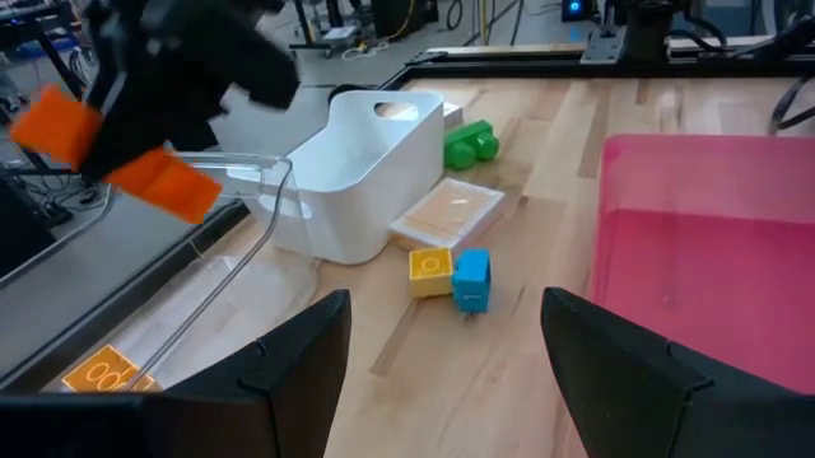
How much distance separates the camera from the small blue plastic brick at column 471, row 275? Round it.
0.28 m
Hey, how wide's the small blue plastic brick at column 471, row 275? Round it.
0.03 m
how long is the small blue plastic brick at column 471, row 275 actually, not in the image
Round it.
0.05 m
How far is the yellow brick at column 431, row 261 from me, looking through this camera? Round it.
0.31 m
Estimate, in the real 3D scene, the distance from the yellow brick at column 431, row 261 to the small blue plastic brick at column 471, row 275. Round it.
0.04 m
